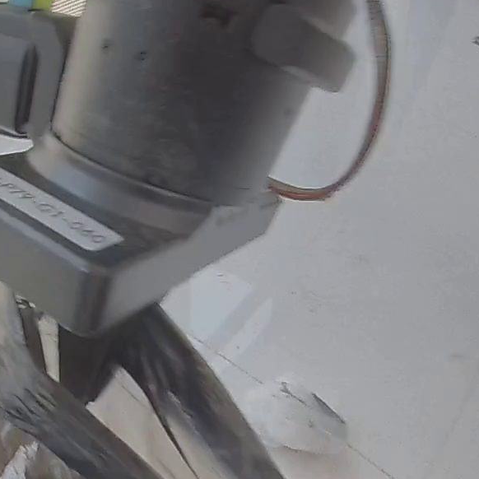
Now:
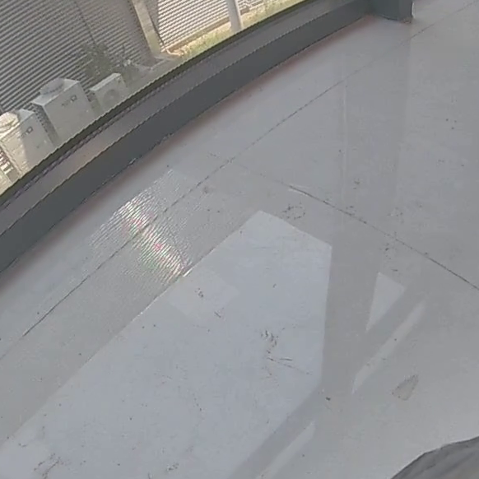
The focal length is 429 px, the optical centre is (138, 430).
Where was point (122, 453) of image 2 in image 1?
out of view
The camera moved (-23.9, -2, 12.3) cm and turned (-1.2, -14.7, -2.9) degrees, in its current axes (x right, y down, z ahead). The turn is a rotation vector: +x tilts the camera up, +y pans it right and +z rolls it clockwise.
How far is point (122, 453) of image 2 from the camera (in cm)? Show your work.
Same point in image 1: out of view, so can't triangulate
Estimated depth ≈ 45.4 cm
